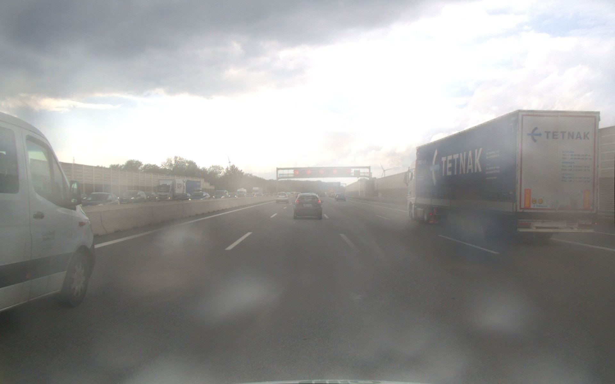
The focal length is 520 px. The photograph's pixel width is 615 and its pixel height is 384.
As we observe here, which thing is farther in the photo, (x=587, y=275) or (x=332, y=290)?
(x=587, y=275)

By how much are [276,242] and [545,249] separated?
7644mm

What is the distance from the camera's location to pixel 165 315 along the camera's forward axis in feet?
21.0

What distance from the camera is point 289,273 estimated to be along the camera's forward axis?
9.74 metres

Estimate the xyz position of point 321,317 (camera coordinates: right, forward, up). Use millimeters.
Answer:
(114, 6379, -1515)

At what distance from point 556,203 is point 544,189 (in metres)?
0.58

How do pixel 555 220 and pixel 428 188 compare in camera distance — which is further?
pixel 428 188

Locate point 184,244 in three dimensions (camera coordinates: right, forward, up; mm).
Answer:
(-3716, 15060, -1527)

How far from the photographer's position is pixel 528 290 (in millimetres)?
8254

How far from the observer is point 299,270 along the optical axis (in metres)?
10.2

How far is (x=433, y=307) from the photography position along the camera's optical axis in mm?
6948

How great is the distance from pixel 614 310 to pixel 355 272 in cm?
442

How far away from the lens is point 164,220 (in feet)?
82.6

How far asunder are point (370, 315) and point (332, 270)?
3.82 m

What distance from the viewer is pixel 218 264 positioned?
35.7 ft

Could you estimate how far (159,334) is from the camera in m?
5.59

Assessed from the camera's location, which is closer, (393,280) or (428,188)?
(393,280)

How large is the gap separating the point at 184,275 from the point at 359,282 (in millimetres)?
3289

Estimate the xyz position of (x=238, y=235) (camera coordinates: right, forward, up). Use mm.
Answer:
(-2641, 18338, -1556)

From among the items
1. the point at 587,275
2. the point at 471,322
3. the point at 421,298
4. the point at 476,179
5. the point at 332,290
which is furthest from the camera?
the point at 476,179

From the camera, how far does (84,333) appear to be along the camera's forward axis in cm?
560

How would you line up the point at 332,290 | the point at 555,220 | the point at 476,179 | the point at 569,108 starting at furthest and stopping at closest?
the point at 476,179 > the point at 555,220 > the point at 569,108 > the point at 332,290

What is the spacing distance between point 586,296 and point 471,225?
1294 cm
